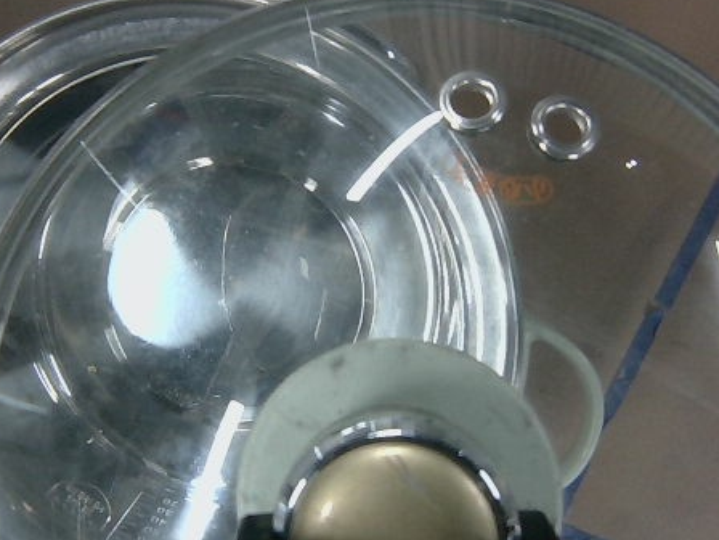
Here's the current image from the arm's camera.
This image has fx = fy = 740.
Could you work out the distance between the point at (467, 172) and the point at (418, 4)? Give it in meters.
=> My estimate is 0.066 meters.
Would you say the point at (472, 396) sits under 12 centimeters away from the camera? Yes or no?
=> no
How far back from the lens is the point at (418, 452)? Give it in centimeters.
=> It's roughly 13.9 centimeters from the lens.
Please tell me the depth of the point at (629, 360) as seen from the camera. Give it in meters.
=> I'd say 0.392 meters.
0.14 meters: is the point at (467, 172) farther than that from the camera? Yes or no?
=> yes
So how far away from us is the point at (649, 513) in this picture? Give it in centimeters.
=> Close to 40.3 centimeters.
